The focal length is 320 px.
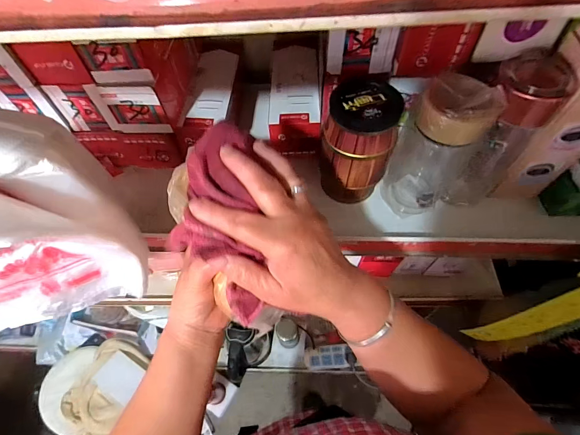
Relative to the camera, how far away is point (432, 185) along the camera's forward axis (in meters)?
0.42

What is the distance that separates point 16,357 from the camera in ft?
4.28

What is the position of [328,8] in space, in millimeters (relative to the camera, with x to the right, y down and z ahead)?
(14, -78, 123)

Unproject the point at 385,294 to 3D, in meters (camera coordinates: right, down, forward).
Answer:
(0.080, 0.066, 0.271)

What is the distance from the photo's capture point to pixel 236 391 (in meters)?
1.13

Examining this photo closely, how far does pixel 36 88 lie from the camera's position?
14.18 inches

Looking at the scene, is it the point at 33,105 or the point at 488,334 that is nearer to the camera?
the point at 33,105

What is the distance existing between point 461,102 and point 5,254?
0.42 metres

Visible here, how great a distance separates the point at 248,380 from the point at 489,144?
1104mm

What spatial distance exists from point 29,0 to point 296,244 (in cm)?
18.2

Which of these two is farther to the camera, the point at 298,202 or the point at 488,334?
the point at 488,334

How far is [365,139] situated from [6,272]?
1.168ft

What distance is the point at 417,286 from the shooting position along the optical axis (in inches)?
29.02

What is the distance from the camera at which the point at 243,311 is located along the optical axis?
0.26 m

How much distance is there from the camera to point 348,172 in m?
0.37

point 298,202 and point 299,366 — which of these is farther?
point 299,366

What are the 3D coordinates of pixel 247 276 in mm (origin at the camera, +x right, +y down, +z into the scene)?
(-32, 44, 233)

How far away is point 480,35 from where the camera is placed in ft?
1.05

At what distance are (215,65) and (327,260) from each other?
15.38 inches

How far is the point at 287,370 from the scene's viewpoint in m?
1.12

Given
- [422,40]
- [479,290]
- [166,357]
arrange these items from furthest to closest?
1. [479,290]
2. [422,40]
3. [166,357]

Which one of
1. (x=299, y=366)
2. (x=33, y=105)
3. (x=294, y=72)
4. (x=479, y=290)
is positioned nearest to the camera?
(x=33, y=105)

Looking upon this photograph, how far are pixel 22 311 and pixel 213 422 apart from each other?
1.02m
